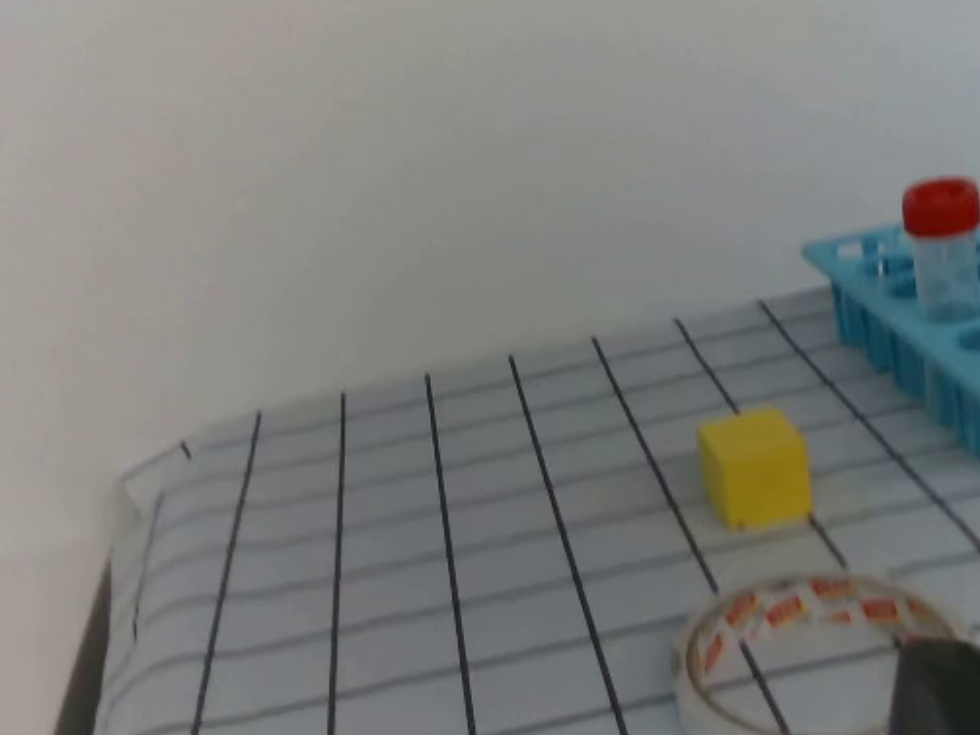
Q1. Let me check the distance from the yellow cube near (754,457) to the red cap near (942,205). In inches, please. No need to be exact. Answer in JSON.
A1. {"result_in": 5}

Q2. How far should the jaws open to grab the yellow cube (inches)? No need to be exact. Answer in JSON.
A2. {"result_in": 2}

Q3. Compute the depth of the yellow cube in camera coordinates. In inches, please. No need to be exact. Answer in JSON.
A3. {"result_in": 19}

